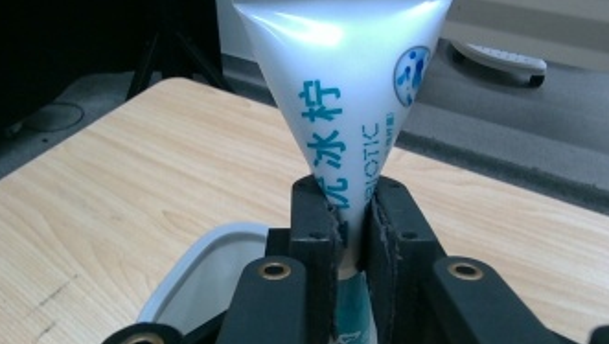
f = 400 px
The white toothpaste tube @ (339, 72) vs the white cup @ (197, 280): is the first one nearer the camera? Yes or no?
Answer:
yes
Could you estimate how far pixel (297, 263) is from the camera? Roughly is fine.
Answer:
Estimated at 7 centimetres.
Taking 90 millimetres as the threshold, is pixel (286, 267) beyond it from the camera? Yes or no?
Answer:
no
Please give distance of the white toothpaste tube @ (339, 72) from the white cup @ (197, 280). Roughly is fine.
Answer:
Somewhere around 13 centimetres.
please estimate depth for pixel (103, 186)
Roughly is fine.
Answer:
It's about 37 centimetres away.
